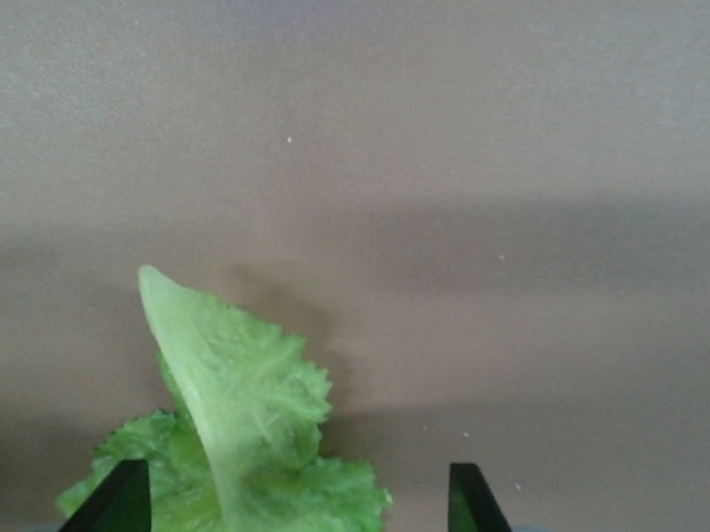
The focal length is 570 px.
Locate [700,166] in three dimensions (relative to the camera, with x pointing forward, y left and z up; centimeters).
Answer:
(18.7, -11.3, 3.3)

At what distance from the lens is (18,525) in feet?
0.662

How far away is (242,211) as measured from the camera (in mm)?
183

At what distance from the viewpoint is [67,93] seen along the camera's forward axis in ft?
0.568

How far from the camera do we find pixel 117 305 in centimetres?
18.7

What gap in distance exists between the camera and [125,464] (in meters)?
0.143

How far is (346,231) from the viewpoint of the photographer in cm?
18.6

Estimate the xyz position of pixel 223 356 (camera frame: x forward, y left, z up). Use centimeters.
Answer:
(15.7, 3.7, -2.5)

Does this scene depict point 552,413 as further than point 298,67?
Yes

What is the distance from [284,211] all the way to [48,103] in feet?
0.264

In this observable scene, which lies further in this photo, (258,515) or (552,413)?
(552,413)

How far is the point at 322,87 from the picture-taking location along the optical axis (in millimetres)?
176

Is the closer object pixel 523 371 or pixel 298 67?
pixel 298 67

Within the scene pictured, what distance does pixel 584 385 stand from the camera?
0.200 metres

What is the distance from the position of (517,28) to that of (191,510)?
18.9 centimetres

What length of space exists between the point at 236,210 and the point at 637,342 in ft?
0.477

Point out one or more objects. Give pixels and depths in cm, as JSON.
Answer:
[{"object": "lettuce", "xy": [236, 419], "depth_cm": 16.3}]
